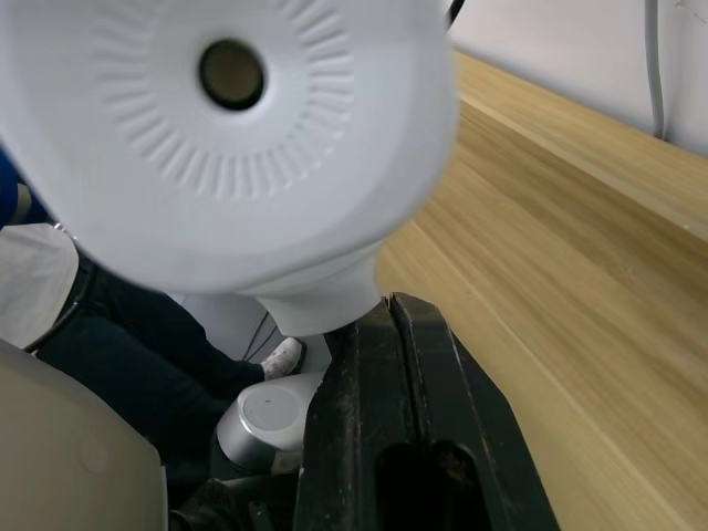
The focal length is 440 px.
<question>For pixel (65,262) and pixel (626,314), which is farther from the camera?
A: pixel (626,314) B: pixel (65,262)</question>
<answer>B: pixel (65,262)</answer>
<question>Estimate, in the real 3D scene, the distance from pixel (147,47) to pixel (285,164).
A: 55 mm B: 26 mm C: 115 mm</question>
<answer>B: 26 mm</answer>
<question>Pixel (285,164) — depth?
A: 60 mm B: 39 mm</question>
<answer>A: 60 mm</answer>
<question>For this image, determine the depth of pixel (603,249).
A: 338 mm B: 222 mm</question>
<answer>A: 338 mm</answer>
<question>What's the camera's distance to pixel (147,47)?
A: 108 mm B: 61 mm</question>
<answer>B: 61 mm</answer>
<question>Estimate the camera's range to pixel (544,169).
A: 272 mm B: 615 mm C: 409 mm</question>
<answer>C: 409 mm</answer>
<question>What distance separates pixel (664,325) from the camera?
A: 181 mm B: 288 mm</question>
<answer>B: 288 mm</answer>
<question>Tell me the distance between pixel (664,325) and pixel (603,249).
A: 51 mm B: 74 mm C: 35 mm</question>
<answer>B: 74 mm</answer>
